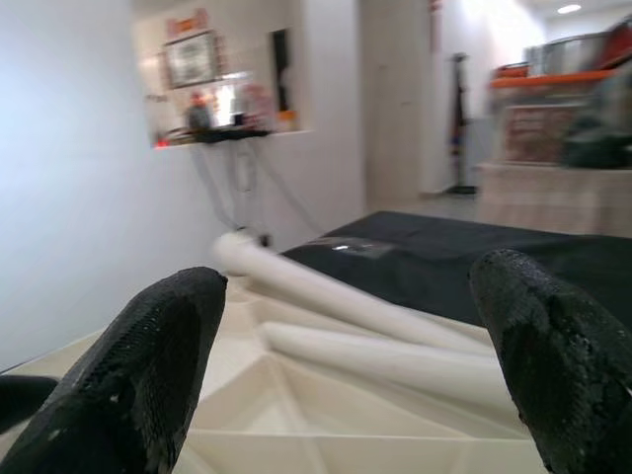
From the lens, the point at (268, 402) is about 29 cm away.
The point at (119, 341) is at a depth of 7 cm.
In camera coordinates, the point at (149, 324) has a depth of 7 cm.
